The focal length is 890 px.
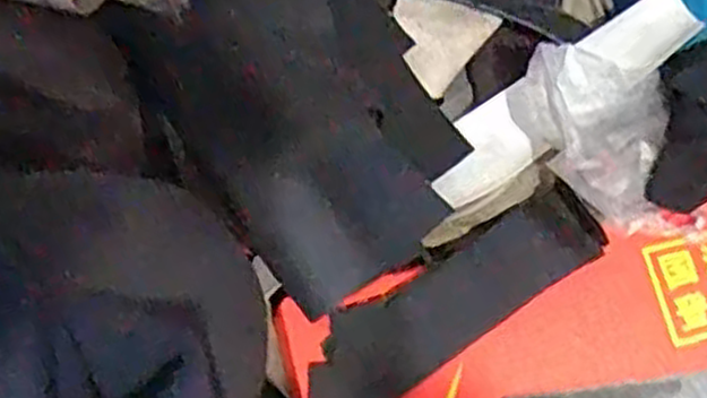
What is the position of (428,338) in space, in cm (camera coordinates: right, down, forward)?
(4.5, 8.4, 53.3)

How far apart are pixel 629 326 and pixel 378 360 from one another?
0.153 metres

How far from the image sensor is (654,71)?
19.97 inches

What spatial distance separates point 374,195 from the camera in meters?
0.551

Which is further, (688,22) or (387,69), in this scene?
(387,69)

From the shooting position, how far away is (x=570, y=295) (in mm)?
531

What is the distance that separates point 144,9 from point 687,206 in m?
0.347

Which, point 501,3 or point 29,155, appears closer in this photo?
point 29,155

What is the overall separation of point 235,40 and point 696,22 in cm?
27.3

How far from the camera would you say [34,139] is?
0.506 metres

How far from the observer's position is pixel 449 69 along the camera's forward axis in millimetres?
584

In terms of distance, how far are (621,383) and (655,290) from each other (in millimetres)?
61

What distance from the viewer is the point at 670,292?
53.3cm

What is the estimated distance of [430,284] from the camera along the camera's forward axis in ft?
1.783

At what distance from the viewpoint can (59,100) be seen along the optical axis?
1.693ft

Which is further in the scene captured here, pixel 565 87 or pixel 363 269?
pixel 363 269

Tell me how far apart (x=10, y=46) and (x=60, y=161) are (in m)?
0.070

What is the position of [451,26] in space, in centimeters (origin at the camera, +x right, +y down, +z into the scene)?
(6.5, -11.4, 58.7)

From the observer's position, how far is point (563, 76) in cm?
49.0

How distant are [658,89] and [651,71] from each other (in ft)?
0.046

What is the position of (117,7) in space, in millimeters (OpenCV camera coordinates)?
(-139, -113, 531)
